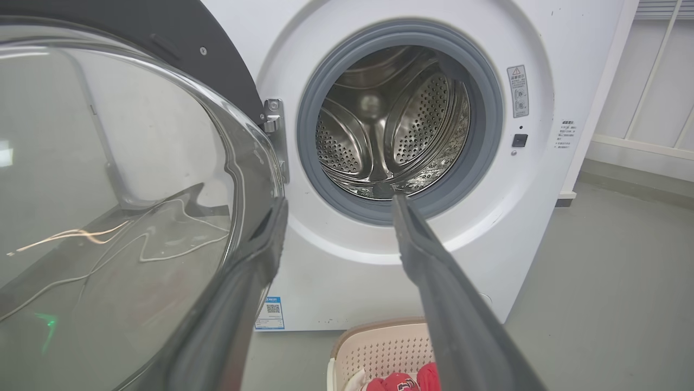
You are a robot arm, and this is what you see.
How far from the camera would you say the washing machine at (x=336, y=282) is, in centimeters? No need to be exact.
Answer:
56 cm
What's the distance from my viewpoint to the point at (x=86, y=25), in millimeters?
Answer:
177 mm
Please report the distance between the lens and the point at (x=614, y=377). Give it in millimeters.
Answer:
547 mm
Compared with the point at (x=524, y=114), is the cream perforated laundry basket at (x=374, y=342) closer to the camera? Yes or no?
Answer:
no
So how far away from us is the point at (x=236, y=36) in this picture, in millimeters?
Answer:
357 mm
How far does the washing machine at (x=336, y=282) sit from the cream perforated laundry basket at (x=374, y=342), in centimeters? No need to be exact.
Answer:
14 cm
